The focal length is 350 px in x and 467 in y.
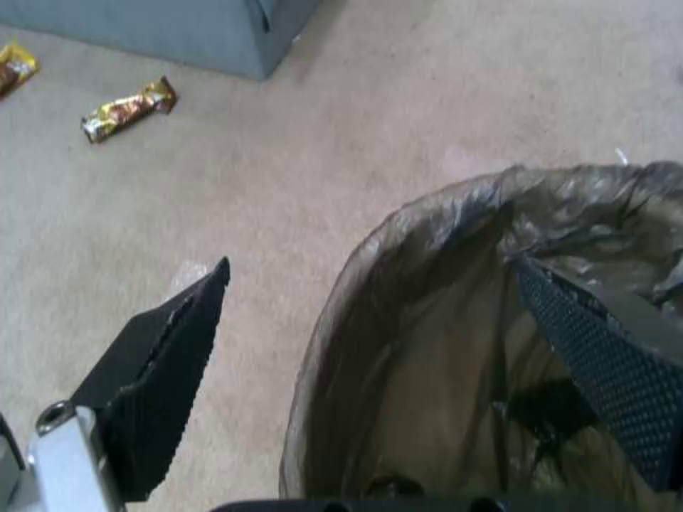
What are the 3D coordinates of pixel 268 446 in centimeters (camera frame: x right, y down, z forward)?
(-8.4, 16.0, 40.5)

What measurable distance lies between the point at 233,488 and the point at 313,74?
1.908ft

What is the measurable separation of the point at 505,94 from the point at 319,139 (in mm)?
331

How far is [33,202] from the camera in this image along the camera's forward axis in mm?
653

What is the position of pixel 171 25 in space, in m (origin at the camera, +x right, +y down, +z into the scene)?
(-0.366, -0.383, 0.745)

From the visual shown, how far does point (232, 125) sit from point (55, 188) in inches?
13.75

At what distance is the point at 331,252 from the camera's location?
1.679 feet

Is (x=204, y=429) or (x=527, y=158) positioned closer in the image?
(x=204, y=429)

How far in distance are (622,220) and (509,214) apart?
0.204 feet

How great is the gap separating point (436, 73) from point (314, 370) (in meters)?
0.60

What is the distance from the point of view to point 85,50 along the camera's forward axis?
0.91 m

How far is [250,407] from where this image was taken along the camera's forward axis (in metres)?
0.43

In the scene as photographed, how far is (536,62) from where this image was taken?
634mm

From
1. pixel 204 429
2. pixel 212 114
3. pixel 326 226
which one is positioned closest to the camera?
pixel 204 429

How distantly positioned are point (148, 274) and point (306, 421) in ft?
1.51

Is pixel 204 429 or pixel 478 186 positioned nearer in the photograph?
pixel 478 186

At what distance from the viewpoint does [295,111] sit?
666 millimetres

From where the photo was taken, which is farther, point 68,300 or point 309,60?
point 309,60

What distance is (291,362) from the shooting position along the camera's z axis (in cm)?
44.9

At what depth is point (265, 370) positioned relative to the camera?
44.5 centimetres

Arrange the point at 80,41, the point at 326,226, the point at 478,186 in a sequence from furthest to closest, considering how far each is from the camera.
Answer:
the point at 80,41
the point at 326,226
the point at 478,186

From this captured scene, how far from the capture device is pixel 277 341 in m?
0.46

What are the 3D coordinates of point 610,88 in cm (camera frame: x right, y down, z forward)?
(45.4, -22.1, 58.3)
